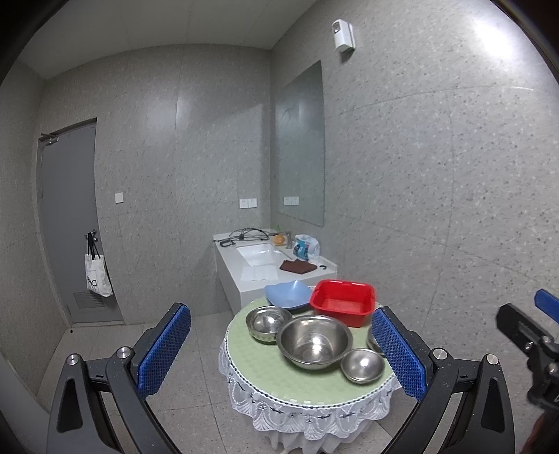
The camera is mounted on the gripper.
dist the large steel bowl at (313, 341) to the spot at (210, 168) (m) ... 1.658
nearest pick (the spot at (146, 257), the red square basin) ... red square basin
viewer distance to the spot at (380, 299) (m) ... 0.872
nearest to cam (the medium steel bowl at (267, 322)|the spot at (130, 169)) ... medium steel bowl at (267, 322)
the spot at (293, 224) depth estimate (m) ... 1.619
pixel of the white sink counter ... (262, 258)
